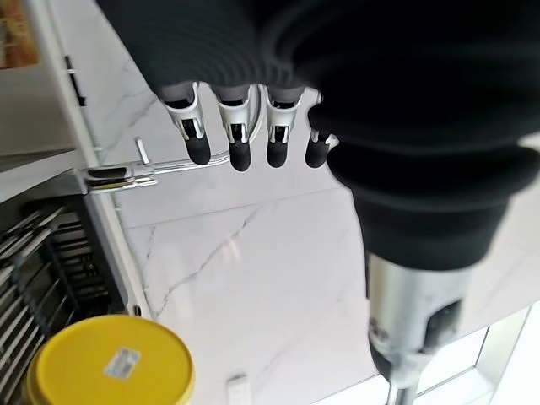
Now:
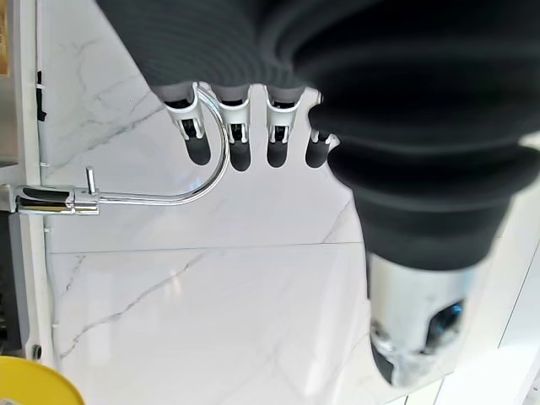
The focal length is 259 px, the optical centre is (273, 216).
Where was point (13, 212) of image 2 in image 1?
[85, 193]
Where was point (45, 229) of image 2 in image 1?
[116, 208]
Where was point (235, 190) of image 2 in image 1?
hidden
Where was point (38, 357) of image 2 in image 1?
[139, 315]
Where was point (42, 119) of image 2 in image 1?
[83, 104]
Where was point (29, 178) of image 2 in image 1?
[89, 161]
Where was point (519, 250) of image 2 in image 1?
out of view
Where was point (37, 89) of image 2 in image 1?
[70, 75]
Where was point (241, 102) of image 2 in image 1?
on the gripper
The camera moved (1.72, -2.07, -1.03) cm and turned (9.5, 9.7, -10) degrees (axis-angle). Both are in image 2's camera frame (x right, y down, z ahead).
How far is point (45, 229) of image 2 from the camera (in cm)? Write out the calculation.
Match in image 1: (116, 208)
Lens distortion: small
With the camera's turn undone = (116, 208) rotated by (-9.5, -9.7, 10) degrees = (49, 218)
Shift in y = 218 - 229 = -11 px
Pixels from centre = 218 - 216 = 2 px
Depth = (focal length · move down - pixels from centre · move ahead) / shift = (259 · (-2.07) - 2 · (-1.03)) / (-11) = (-536.13 - (-2.06)) / (-11) = -534.07 / (-11) = 48.6 cm
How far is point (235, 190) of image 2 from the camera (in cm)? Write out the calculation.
Match in image 1: hidden, so can't triangulate
Depth ≈ 64.0 cm
